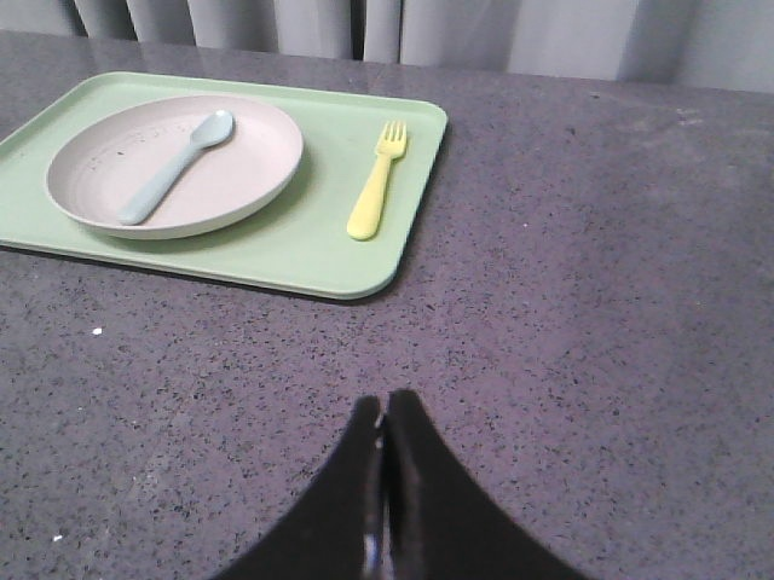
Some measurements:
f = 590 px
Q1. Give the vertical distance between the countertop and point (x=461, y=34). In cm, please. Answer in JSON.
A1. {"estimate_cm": 2.8}

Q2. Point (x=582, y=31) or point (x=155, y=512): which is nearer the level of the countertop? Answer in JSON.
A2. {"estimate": "point (x=155, y=512)"}

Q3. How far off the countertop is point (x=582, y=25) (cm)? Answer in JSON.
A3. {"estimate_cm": 4.7}

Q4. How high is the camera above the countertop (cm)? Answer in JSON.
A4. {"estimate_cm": 27.8}

